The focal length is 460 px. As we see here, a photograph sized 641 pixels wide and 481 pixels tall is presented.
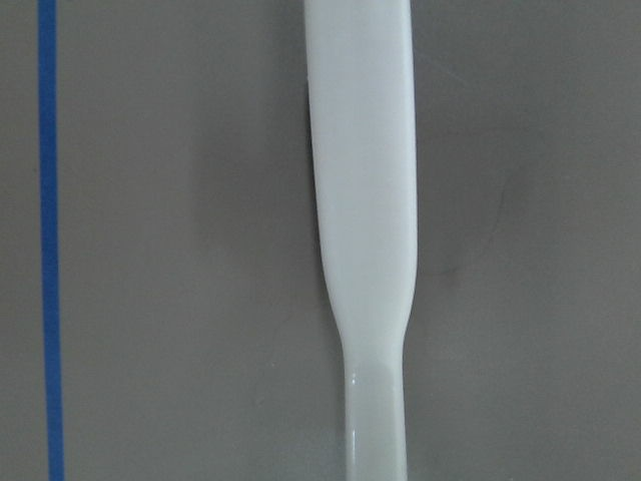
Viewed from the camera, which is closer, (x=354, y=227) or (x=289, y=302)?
(x=354, y=227)

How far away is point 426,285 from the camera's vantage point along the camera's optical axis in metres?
0.225

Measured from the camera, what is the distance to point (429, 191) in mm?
216

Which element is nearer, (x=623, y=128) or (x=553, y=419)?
(x=623, y=128)

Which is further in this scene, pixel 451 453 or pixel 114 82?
pixel 451 453

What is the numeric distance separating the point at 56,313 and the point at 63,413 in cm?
6.0

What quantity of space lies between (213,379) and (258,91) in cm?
15.0

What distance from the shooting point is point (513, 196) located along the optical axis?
0.213 meters

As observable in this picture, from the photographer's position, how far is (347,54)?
6.77 inches

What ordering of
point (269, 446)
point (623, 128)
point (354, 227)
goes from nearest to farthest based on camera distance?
1. point (354, 227)
2. point (623, 128)
3. point (269, 446)

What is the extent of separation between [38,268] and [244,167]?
12.5cm

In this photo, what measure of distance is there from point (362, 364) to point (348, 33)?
12.9cm

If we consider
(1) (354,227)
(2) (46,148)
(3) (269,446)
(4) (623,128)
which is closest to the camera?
(1) (354,227)

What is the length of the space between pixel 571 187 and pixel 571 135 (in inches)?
0.92

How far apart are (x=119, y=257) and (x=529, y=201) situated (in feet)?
0.665

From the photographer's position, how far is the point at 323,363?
239 mm

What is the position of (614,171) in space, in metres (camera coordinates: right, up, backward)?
(0.131, 0.030, -0.207)

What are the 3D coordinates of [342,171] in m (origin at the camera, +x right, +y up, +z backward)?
(0.008, 0.026, -0.178)

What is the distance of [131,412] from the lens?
25.7 cm

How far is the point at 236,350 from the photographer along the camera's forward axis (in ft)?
0.796

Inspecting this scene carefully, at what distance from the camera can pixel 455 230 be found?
219 mm

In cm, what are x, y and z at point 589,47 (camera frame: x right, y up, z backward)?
(11.5, 8.2, -19.8)

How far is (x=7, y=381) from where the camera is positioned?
0.855 feet
